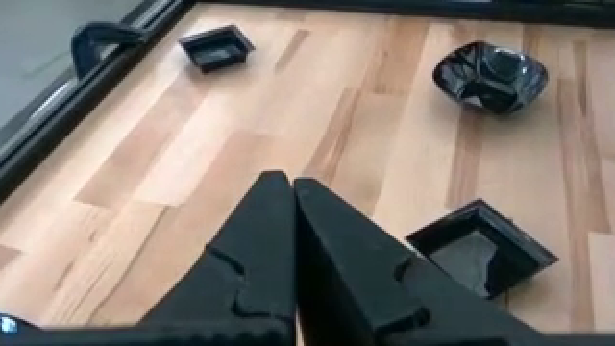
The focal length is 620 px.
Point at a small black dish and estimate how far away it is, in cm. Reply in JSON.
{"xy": [487, 75], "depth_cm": 50.1}
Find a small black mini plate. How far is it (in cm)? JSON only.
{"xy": [218, 49], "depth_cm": 62.3}
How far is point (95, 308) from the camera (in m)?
0.384
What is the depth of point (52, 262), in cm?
42.0
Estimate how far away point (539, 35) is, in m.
0.590
